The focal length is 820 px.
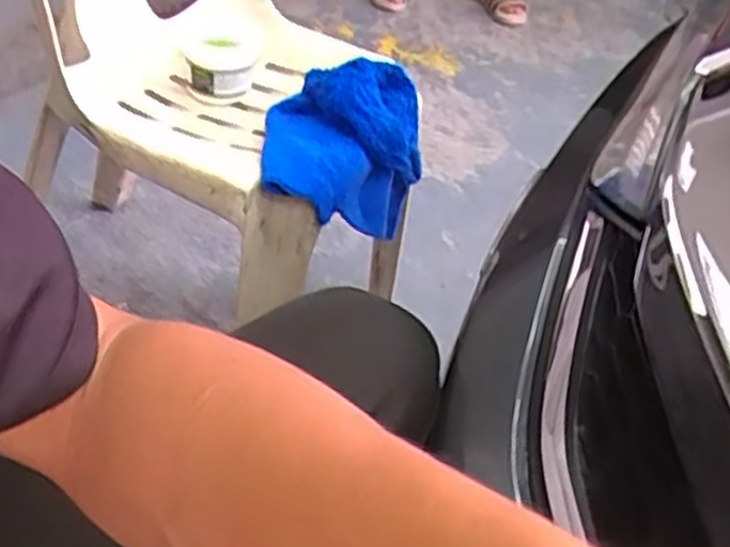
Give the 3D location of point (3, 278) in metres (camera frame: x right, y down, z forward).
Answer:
(-0.117, 0.002, 0.261)

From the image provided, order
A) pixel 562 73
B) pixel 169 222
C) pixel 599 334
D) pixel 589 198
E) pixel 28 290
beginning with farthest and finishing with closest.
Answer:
pixel 562 73 → pixel 169 222 → pixel 589 198 → pixel 599 334 → pixel 28 290

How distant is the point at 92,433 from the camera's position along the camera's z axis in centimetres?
28.8

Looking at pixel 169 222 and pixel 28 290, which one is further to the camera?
pixel 169 222

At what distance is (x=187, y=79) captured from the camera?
980 millimetres

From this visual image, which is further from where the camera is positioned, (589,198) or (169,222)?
(169,222)

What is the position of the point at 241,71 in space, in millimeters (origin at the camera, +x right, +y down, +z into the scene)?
(-141, -230, 927)

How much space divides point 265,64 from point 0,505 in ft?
2.503

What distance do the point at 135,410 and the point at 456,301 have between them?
114.2cm

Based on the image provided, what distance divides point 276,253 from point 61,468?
1.871 ft

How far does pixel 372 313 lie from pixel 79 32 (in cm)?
61.3

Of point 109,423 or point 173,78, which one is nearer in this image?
point 109,423

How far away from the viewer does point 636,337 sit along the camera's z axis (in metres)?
0.471

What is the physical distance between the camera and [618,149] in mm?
550

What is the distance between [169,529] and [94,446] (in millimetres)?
49

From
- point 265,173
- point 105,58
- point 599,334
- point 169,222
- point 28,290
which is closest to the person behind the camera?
point 28,290

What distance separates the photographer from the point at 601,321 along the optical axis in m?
0.501

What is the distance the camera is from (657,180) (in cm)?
45.6

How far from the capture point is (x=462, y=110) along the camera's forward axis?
6.457ft

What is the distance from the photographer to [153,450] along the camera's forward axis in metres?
0.260

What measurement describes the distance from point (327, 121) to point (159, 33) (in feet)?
0.915

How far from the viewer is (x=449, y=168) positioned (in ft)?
5.462

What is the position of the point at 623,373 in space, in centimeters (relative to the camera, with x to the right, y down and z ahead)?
(14.9, 5.8, 48.2)
